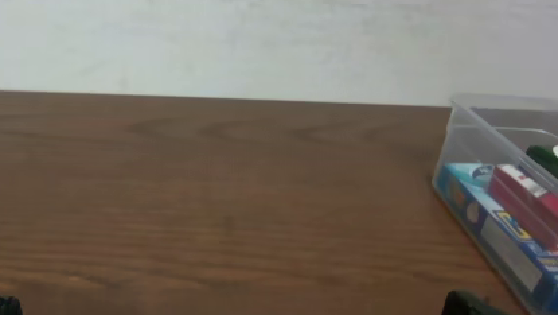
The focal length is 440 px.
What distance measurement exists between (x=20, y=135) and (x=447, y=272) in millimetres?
455

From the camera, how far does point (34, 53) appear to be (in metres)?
0.538

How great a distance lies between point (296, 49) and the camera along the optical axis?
60.8 cm

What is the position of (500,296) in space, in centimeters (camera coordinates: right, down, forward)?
(17.1, 10.9, 36.2)

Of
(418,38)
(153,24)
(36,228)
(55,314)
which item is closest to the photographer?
(55,314)

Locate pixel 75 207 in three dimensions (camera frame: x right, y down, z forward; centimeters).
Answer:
(-18.2, 4.5, 37.2)

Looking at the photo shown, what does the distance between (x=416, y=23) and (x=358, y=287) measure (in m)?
0.415

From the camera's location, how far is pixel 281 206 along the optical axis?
0.421 meters

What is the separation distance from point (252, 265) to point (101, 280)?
11.6cm

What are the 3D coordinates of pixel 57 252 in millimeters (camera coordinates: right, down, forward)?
(-175, 75, 324)

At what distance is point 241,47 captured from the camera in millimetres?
591

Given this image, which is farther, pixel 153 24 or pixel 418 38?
pixel 418 38

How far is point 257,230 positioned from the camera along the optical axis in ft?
1.264

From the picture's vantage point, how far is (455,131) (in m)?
0.445

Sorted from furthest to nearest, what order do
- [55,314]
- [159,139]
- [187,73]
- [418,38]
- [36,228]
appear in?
[418,38], [187,73], [159,139], [36,228], [55,314]

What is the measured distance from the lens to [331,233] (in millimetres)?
398

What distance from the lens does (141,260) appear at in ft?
1.087

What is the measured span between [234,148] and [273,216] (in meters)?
0.125

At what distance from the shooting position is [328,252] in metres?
0.375

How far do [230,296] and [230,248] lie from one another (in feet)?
0.170

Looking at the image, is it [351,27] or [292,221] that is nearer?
[292,221]

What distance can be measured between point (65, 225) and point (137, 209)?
0.210 ft
